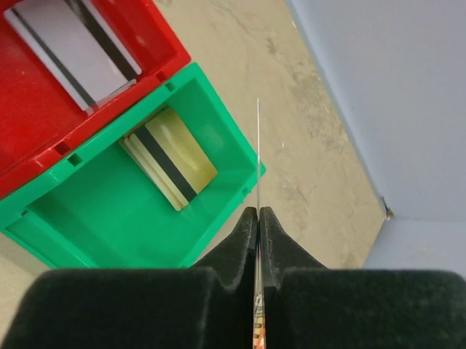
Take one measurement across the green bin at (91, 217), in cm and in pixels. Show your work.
Actual size ≈ 18.2 cm
Edges: (48, 265), (238, 129)
Size in the image = √((238 − 48)² + (265 − 129)²) = 234 px
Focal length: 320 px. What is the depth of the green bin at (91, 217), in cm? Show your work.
Depth = focal length × actual size ÷ size in the image = 320 × 18.2 ÷ 234 = 24.9 cm
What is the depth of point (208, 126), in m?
0.295
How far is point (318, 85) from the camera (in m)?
0.502
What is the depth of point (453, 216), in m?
0.573
